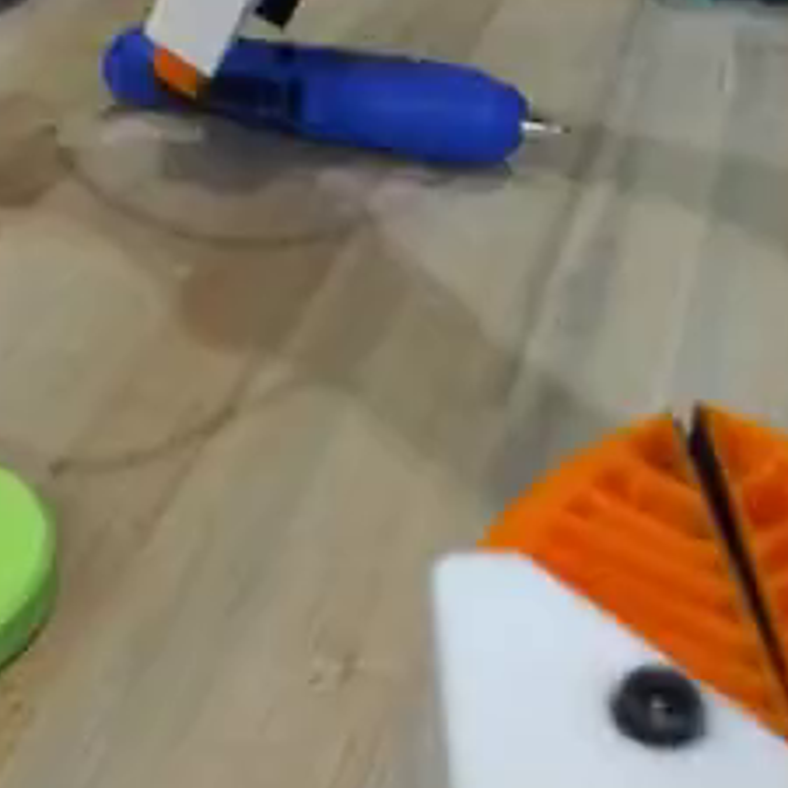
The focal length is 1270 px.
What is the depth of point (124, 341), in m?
0.48
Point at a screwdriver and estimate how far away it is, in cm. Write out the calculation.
Pixel: (429, 110)
Edges: (102, 68), (553, 127)
Size in pixels = sqrt((553 - 102)^2 + (127 - 68)^2) = 455 px
Actual size: about 22.1 cm
Depth = focal length * actual size / size in pixels = 1270 * 22.1 / 455 = 61.7 cm
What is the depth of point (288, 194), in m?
0.58
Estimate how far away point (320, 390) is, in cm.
46.4
